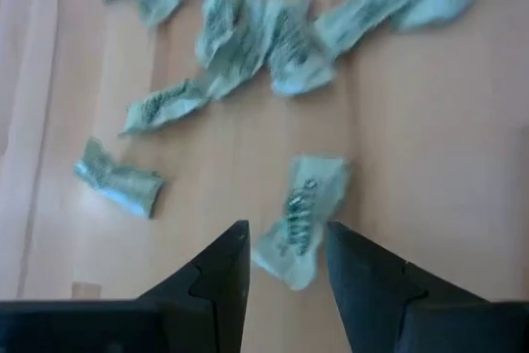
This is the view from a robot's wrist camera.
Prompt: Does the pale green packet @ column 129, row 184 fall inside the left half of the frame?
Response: yes

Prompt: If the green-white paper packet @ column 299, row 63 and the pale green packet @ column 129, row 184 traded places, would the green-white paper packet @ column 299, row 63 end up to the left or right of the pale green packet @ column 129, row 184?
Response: left

